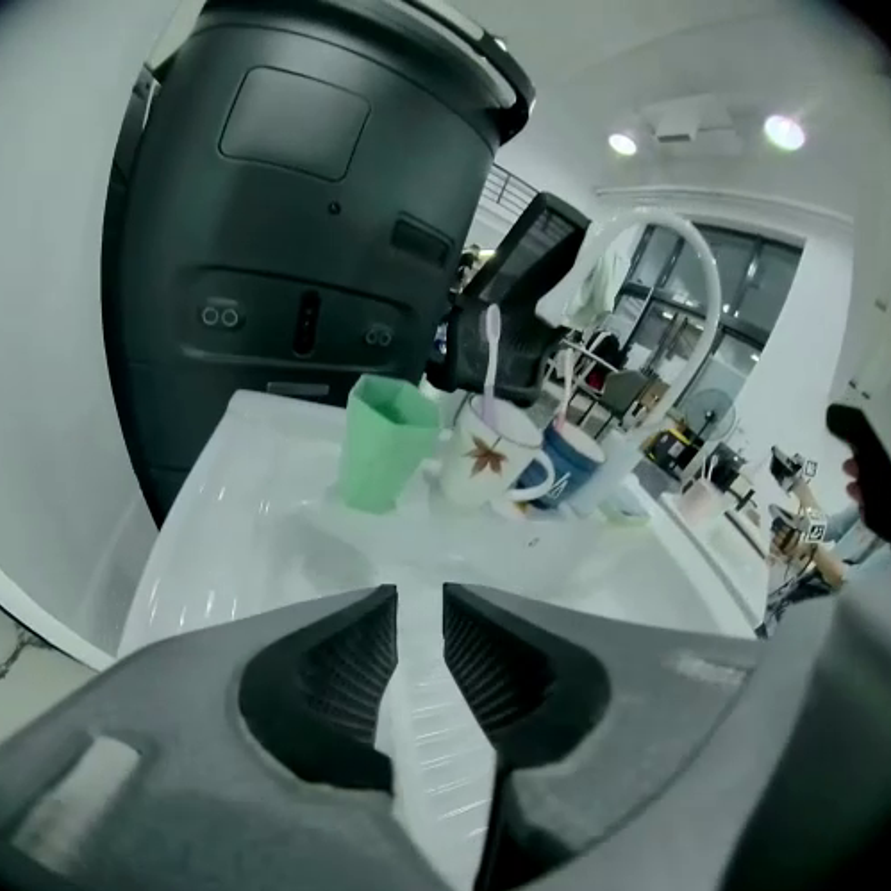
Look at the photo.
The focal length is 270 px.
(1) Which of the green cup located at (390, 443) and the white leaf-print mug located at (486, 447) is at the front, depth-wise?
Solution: the green cup
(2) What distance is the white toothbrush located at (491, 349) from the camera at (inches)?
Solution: 9.5 in
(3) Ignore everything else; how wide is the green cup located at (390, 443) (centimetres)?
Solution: 6.1 cm
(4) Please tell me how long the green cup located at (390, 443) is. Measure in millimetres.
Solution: 106 mm
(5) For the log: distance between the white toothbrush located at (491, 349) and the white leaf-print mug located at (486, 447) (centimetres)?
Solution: 9.8 cm
